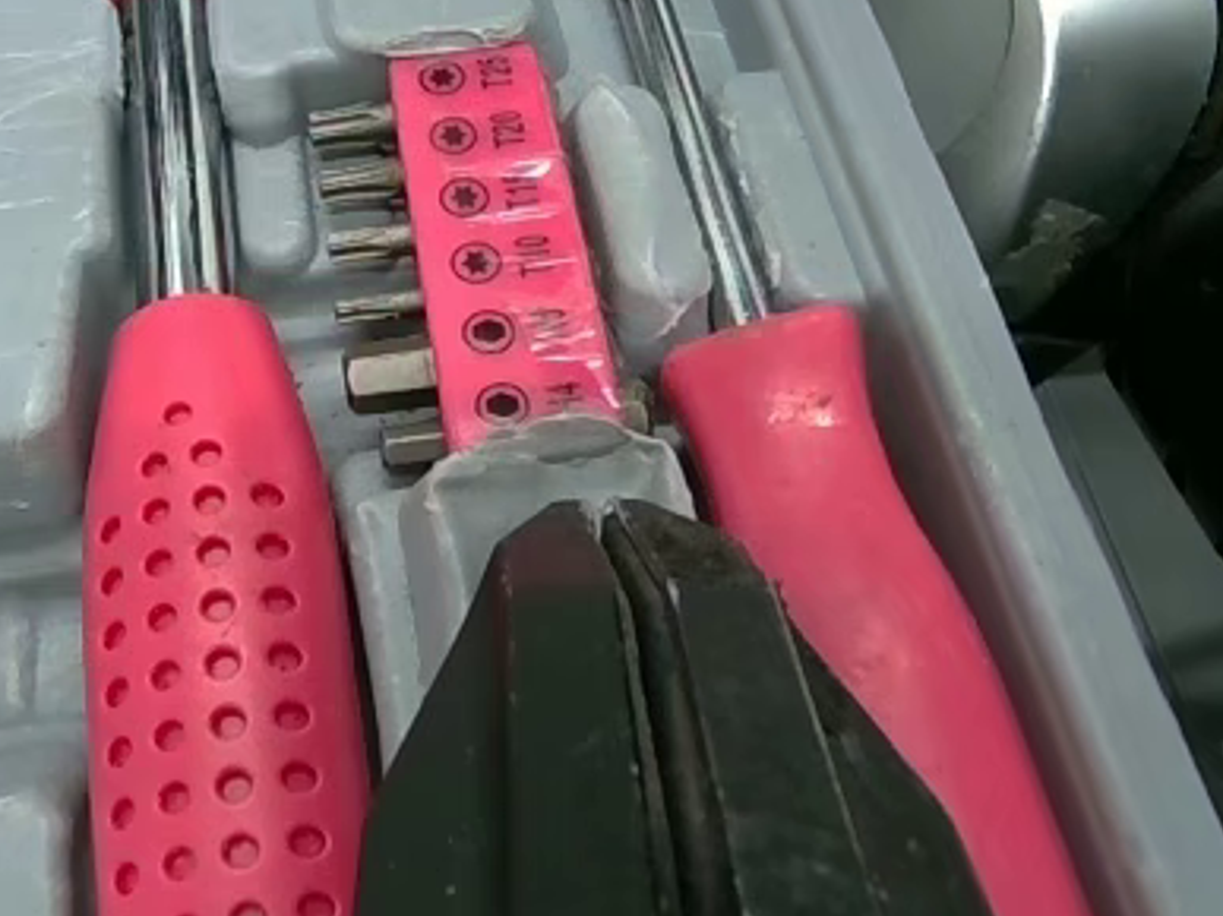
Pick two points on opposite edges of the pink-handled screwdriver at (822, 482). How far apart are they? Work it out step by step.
Physical span ≈ 1.5 cm
Edge pixels: (724, 522), (885, 457)
Apparent span = sqrt((885 - 724)^2 + (522 - 457)^2) = 174 px
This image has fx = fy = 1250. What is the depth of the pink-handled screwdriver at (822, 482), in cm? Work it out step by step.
Distance = focal length * physical span / apparent span = 1250 * 1.5 / 174 = 10.8 cm
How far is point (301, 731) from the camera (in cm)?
9.4
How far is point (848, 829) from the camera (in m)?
0.061
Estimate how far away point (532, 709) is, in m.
0.068
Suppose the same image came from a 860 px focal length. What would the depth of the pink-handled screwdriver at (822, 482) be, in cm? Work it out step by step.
Distance = focal length * physical span / apparent span = 860 * 1.5 / 174 = 7.4 cm
